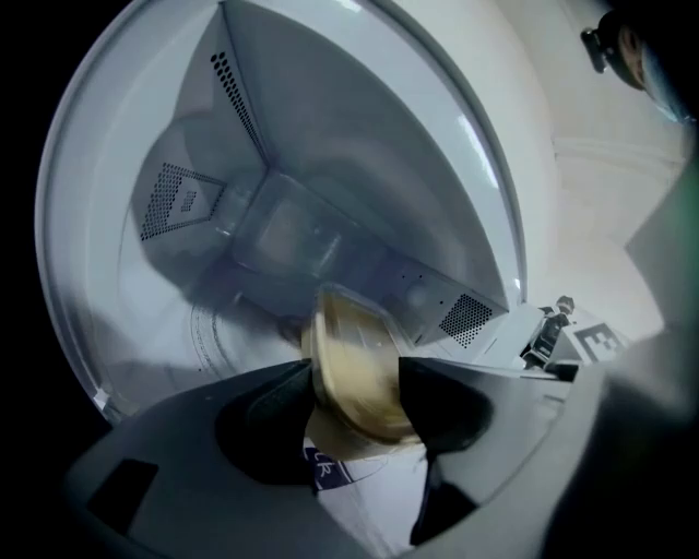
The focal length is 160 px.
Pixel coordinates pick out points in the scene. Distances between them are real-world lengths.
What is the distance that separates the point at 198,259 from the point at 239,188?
0.366ft

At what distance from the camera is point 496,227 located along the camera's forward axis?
69 mm

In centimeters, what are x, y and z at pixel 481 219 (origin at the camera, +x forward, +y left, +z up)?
(6.3, -6.1, 2.8)

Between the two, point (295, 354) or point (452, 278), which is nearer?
point (295, 354)

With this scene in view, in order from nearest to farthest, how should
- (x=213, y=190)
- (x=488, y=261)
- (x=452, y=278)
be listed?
1. (x=488, y=261)
2. (x=213, y=190)
3. (x=452, y=278)

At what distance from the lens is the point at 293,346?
0.18 m

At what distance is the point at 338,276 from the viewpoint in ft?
1.18

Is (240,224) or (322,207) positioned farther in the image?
(322,207)

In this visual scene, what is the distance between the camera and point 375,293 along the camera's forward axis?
0.33m

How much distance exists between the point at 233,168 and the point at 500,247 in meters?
0.25

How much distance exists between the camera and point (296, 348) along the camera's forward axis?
7.03 inches

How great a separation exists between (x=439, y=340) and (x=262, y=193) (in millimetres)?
348

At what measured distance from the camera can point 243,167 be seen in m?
0.15

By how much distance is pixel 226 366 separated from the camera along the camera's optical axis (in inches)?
4.01

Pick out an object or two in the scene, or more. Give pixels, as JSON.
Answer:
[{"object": "clear container", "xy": [356, 366]}]

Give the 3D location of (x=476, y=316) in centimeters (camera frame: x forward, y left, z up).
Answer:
(17.1, -15.3, -4.6)

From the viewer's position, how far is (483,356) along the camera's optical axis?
0.537 ft

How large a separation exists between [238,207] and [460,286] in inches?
13.47
